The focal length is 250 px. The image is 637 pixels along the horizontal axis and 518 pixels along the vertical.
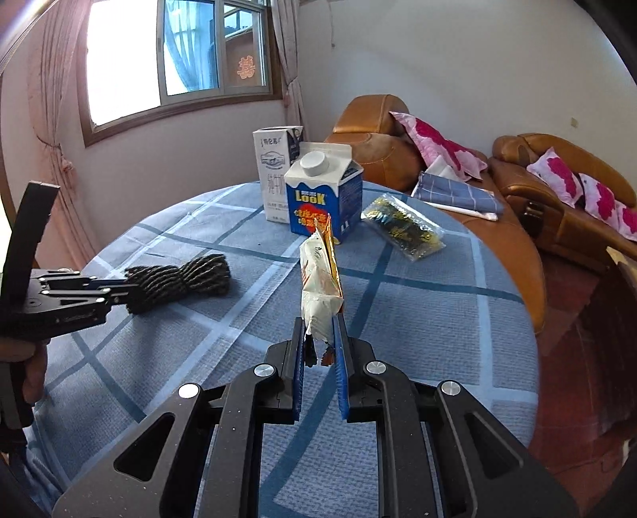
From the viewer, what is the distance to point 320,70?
1957 millimetres

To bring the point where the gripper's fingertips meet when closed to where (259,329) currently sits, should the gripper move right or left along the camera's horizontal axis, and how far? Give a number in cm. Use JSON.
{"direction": "left", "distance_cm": 4.7}

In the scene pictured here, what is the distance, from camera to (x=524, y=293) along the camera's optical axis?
19.20 inches

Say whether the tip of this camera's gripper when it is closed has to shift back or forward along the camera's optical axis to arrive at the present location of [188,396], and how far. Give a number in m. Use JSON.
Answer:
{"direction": "back", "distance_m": 0.071}

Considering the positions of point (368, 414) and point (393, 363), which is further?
point (393, 363)

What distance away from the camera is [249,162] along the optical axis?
1944mm

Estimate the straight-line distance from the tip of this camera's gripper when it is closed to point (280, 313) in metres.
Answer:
0.084

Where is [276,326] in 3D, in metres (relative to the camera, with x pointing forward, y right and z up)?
(0.195, -0.032, -0.053)

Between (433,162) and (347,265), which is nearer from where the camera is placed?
(347,265)

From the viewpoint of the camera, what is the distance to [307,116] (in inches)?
89.84

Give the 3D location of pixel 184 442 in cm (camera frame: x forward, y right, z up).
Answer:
(4.3, -3.3, -4.6)

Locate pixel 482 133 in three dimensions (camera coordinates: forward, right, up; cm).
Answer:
(168.2, 157.4, 120.2)

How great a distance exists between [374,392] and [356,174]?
0.253 m

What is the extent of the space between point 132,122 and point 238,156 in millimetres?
969

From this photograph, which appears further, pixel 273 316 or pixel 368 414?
pixel 273 316

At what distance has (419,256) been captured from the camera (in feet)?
0.811

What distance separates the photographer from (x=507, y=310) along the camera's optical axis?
0.169m

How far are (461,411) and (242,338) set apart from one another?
16.9 centimetres

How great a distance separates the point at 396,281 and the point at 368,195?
205 mm

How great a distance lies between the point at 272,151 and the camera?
284 millimetres

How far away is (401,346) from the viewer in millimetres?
166

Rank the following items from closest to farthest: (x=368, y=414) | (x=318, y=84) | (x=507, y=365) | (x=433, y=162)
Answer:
1. (x=368, y=414)
2. (x=507, y=365)
3. (x=433, y=162)
4. (x=318, y=84)

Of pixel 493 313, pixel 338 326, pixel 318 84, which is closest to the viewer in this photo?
pixel 338 326

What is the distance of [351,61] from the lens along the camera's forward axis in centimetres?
181.4

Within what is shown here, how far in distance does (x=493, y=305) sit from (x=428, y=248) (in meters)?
0.095

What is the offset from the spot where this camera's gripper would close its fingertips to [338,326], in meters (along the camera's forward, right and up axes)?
(-0.023, 0.009, 0.008)

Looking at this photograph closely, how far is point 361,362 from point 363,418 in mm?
22
